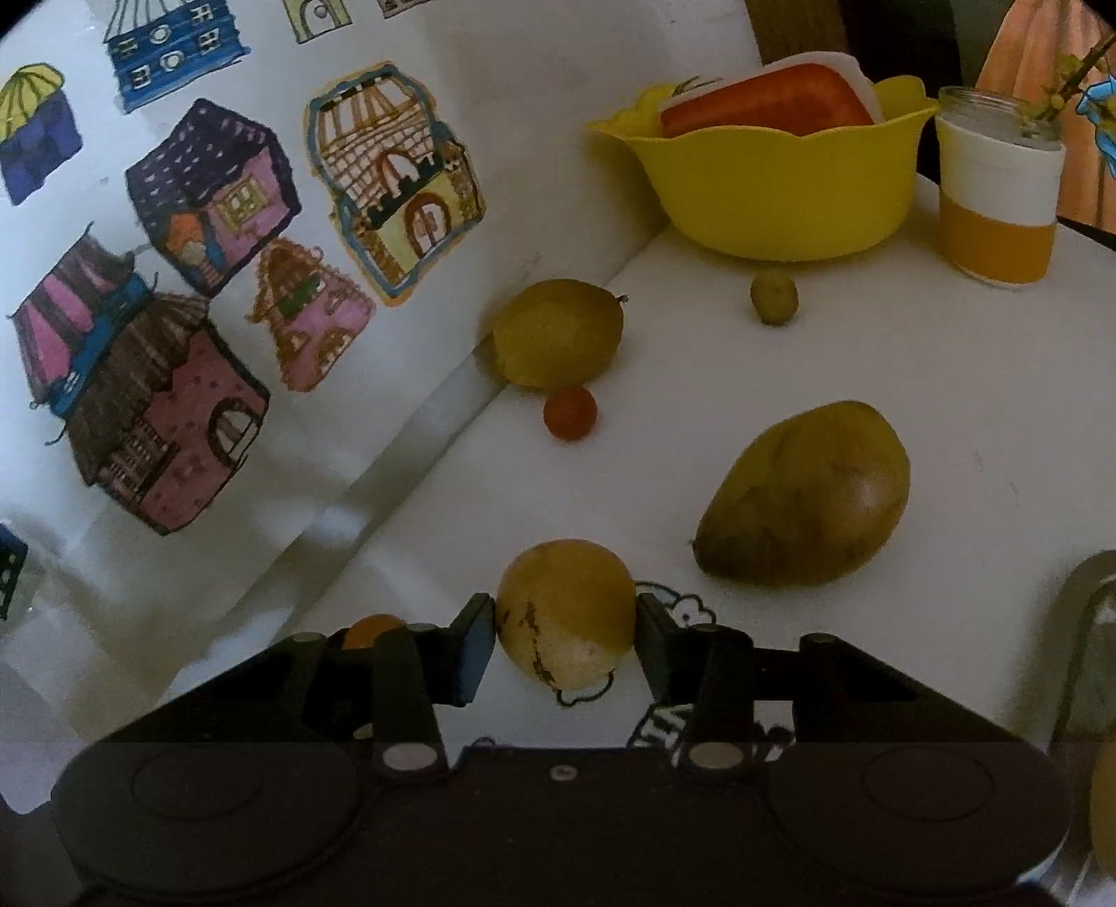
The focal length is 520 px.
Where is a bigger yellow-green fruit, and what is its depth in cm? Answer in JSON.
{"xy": [558, 333], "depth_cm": 23.6}
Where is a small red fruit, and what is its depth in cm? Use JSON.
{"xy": [569, 412], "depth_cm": 23.0}
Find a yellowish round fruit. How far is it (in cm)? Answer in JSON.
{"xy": [567, 611], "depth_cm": 12.6}
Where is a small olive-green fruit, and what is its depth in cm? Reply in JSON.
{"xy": [773, 297], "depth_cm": 23.4}
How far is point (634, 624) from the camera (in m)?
0.132
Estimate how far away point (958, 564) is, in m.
0.140
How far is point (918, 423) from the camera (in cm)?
18.0
